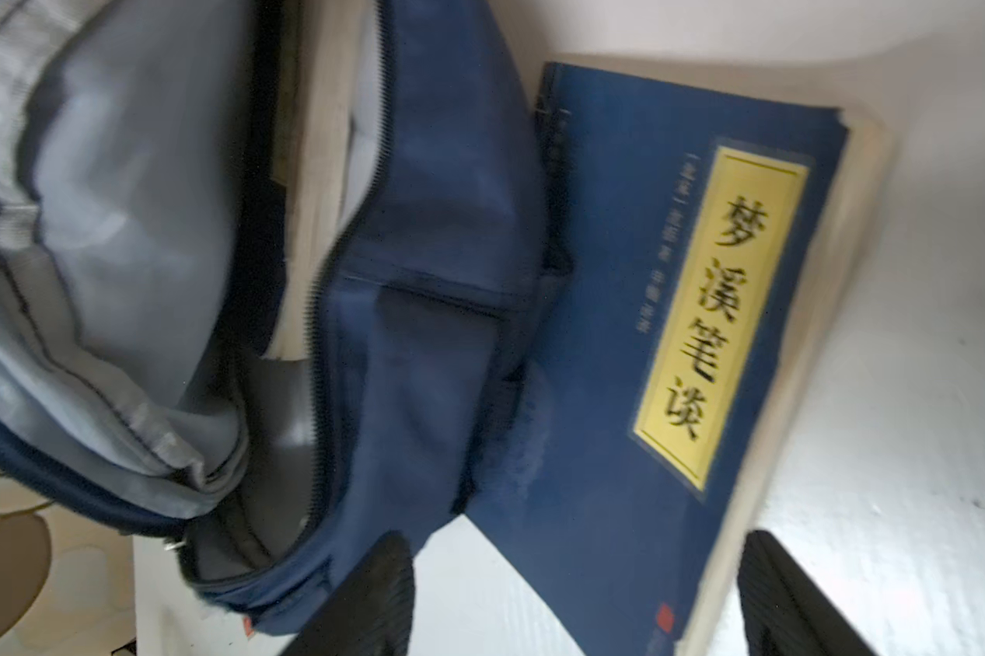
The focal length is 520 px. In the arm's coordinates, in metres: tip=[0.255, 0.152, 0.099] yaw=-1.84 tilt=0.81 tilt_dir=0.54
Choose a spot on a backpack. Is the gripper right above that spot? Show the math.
Backpack: pixel (43, 116)
Spot straight below the gripper: (726, 462)
Error right in the picture ≈ -0.164 m
Error up in the picture ≈ 0.096 m
Picture right, in the arm's axes = (cos(yaw), sin(yaw)) = (cos(-1.84), sin(-1.84)) = (-0.266, -0.964)
Picture up, in the arm's axes = (-sin(yaw), cos(yaw)) = (0.964, -0.266)
Move = error right · picture right + error up · picture up = -0.164 · (-0.266, -0.964) + 0.096 · (0.964, -0.266) = (0.136, 0.133) m
Target = tip + move = (0.255, 0.152) + (0.136, 0.133) = (0.391, 0.285) m
Length of the move = √(0.136² + 0.133²) = 0.190 m
Lined up (within 0.02 m)? 0.190 ≥ 0.02, so no
